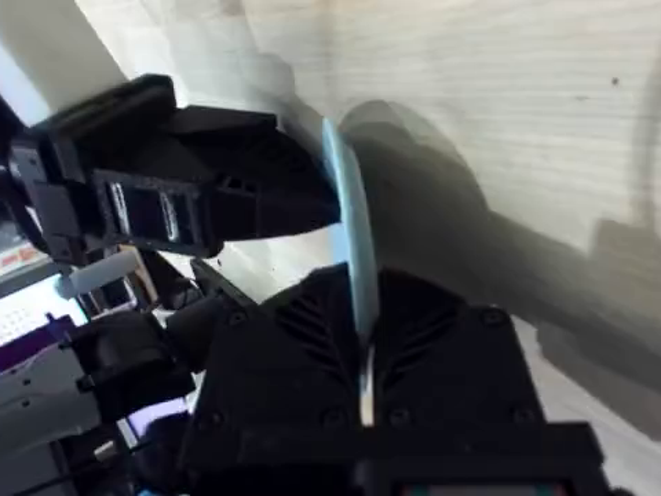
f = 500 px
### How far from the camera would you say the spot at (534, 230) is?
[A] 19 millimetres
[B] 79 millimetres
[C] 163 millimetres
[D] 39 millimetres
[C] 163 millimetres

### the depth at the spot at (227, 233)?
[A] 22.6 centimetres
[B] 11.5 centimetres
[A] 22.6 centimetres

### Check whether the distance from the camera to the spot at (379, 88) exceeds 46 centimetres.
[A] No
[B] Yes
[A] No

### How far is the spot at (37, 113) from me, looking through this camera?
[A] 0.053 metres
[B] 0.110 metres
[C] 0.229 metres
[C] 0.229 metres

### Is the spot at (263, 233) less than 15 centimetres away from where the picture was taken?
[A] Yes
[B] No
[B] No

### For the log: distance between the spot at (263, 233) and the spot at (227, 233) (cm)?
1.6 centimetres.

